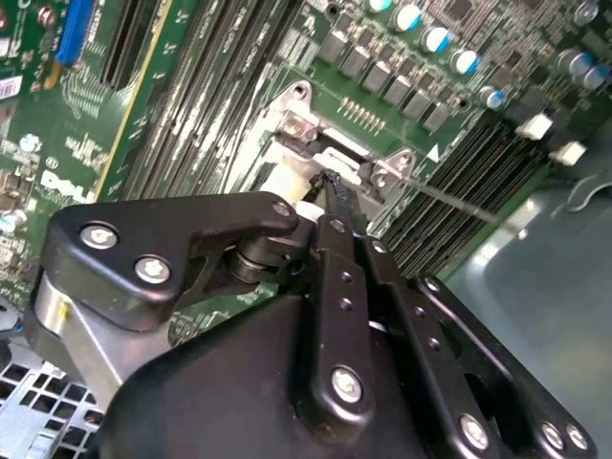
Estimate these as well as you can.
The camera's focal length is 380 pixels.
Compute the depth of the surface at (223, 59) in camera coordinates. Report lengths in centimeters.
Roughly 15.1 centimeters from the viewpoint.
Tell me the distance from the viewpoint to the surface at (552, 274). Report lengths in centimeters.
That's 15.8 centimeters.
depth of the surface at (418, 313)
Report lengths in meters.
Its depth is about 0.098 meters.
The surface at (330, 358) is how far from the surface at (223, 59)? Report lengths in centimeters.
Roughly 12.9 centimeters.
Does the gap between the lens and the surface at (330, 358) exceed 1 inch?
Yes.
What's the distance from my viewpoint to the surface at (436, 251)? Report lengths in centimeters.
Looks like 19.7 centimeters.
